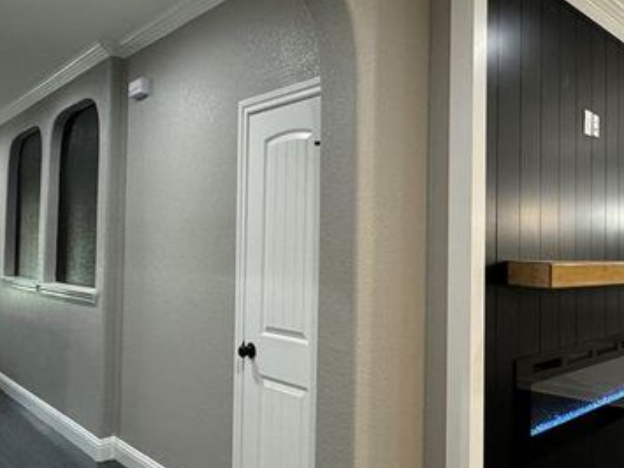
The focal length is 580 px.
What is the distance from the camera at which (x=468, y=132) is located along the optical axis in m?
2.16

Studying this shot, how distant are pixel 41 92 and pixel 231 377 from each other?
364 cm

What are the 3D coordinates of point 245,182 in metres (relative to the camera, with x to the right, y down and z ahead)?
(-0.31, -0.26, 2.92)

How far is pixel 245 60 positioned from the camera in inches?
118

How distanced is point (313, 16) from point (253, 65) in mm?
798

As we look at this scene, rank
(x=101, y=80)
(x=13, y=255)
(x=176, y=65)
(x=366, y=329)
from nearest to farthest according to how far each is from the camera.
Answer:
(x=366, y=329)
(x=176, y=65)
(x=101, y=80)
(x=13, y=255)

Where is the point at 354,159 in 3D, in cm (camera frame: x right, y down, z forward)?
(16, -27, 206)

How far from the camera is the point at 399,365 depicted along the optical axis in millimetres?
2195

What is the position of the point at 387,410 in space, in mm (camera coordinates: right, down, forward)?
(293, 655, 2147)

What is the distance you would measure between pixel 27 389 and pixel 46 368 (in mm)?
598

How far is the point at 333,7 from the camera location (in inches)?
82.2

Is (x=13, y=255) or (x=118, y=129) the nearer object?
(x=118, y=129)

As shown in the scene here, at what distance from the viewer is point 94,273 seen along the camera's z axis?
466 centimetres

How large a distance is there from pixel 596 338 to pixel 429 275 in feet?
4.13

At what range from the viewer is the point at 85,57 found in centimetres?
444

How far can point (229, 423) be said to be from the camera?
2985mm

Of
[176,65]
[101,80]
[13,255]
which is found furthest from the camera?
[13,255]

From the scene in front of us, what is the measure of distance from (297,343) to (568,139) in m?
1.63

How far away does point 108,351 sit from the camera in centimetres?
409

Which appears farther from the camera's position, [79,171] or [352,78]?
[79,171]

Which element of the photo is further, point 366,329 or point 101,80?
point 101,80

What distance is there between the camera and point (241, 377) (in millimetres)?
2855

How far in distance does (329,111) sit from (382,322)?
0.80 meters
